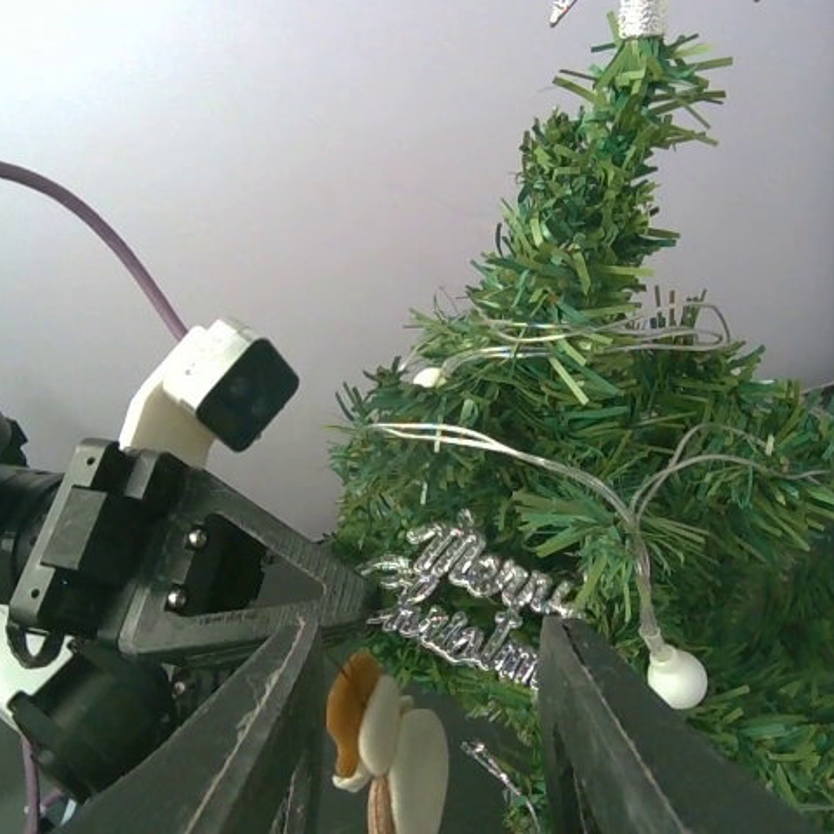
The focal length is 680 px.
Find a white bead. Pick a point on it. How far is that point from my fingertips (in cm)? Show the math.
Where the fingertips would meet: pixel (431, 656), depth ≈ 9.6 cm
White bead: pixel (675, 676), depth ≈ 18.3 cm
Ahead = object depth - fingertip depth = 18.3 - 9.6 = 8.7 cm
Right of the fingertips ≈ 6.8 cm
Down from the fingertips ≈ 3.6 cm
Straight-line distance = sqrt(ahead^2 + right^2 + down^2) = sqrt(8.7^2 + 6.8^2 + 3.6^2) = 11.6 cm
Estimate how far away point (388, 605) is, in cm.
23.3
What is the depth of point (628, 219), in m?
0.196
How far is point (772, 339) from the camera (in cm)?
73.7
